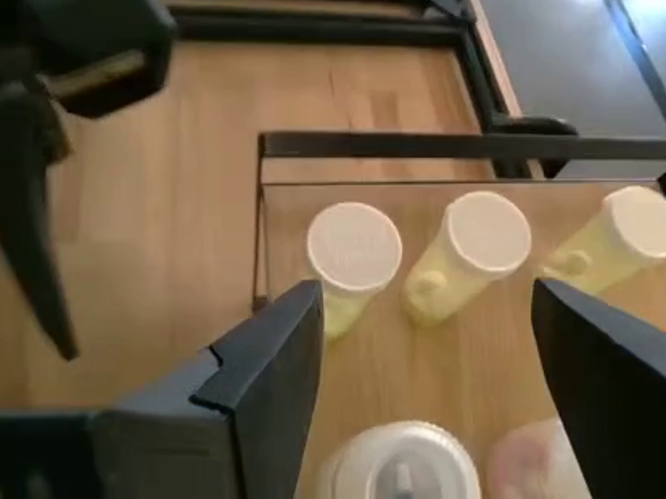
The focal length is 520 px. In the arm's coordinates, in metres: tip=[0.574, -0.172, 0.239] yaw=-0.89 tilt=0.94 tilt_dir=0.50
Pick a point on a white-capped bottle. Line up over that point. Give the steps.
White-capped bottle: pixel (401, 461)
Where the gripper would land: (357, 393)
Gap right in the picture: about 0.001 m
Gap up in the picture: about -0.028 m
Picture right, in the arm's axes = (cos(yaw), sin(yaw)) = (cos(-0.89), sin(-0.89)) = (0.629, -0.777)
Picture up, in the arm's axes = (-sin(yaw), cos(yaw)) = (0.777, 0.629)
Move = gap right * picture right + gap up * picture up = 0.001 * (0.629, -0.777) + (-0.028) * (0.777, 0.629) = (-0.021, -0.018) m
Goal = tip + move = (0.574, -0.172) + (-0.021, -0.018) = (0.553, -0.190) m
Length of the move = sqrt((-0.021)^2 + (-0.018)^2) = 0.028 m
Lined up before moving (within 0.02 m)? 0.028 >= 0.02, so no
